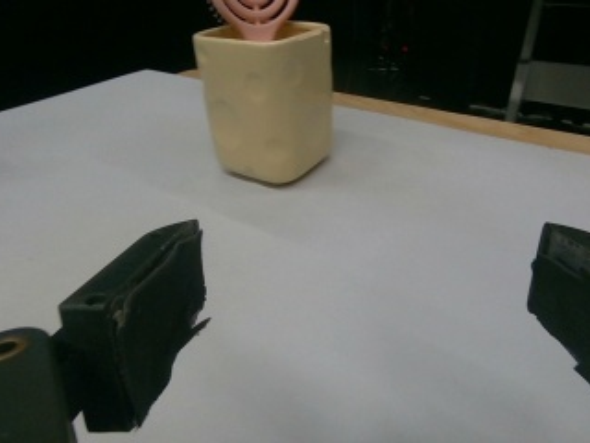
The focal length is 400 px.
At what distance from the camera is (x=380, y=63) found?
1.74 meters

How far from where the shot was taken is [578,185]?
295 millimetres

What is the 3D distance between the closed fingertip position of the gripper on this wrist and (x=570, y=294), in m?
0.05

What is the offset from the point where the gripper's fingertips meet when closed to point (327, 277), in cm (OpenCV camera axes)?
(0.2, 2.7, 12.5)

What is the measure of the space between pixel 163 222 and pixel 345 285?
14.6 cm

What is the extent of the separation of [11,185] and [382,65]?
1.66m

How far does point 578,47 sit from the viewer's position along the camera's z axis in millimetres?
1411

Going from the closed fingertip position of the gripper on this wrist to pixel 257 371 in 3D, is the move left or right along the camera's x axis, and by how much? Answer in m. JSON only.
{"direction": "left", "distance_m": 0.035}

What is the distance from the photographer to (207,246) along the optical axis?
0.27 metres

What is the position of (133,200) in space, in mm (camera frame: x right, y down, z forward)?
(-126, -17, 326)

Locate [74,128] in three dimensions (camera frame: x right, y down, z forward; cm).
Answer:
(-24.5, -10.4, 46.7)

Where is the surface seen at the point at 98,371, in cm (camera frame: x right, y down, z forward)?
(-3.0, 2.3, 6.5)

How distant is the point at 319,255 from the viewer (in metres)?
0.25

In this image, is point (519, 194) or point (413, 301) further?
point (519, 194)

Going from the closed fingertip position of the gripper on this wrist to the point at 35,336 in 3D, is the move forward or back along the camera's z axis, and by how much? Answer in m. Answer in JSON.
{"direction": "back", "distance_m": 0.048}

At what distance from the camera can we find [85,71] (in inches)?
32.40

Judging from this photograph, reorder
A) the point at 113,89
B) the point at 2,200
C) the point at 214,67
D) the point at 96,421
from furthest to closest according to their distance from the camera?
the point at 113,89
the point at 2,200
the point at 214,67
the point at 96,421

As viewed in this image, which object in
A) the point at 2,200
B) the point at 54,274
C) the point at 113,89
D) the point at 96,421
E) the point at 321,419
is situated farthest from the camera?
the point at 113,89

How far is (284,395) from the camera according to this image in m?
0.18

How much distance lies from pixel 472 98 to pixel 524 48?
0.943 ft

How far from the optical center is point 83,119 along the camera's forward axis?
0.49 metres

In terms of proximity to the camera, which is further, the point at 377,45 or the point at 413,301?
the point at 377,45

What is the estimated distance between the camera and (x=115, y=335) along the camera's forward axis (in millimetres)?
63

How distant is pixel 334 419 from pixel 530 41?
165.4 cm

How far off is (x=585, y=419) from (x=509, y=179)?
20.1 centimetres

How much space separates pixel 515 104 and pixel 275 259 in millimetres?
1592

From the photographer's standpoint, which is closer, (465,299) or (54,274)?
(465,299)
